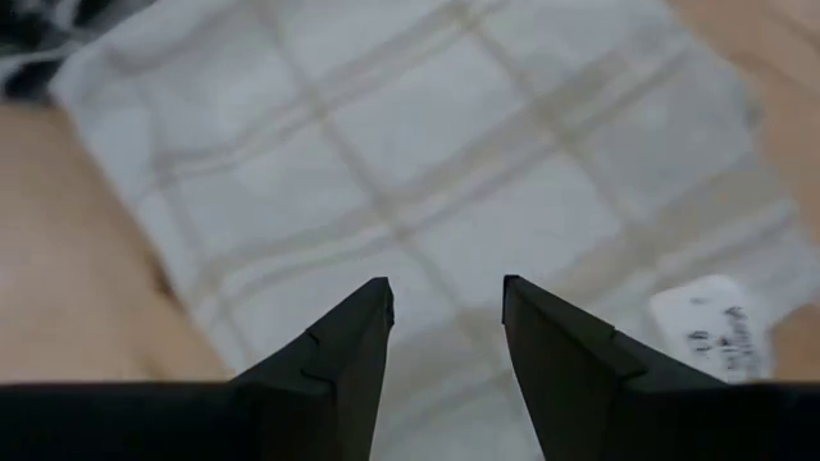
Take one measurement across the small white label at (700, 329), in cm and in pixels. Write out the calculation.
Real size ≈ 4.4 cm
Edge pixels: (657, 329), (771, 329)
Apparent size = 771 − 657 = 114 px
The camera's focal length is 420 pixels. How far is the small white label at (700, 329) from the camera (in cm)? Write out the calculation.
Depth = focal length × real size / apparent size = 420 × 4.4 / 114 = 16.2 cm
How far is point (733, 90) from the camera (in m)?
0.189
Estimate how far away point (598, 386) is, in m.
0.061
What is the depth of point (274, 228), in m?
0.201
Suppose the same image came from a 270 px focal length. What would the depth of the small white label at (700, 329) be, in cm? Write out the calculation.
Depth = focal length × real size / apparent size = 270 × 4.4 / 114 = 10.4 cm
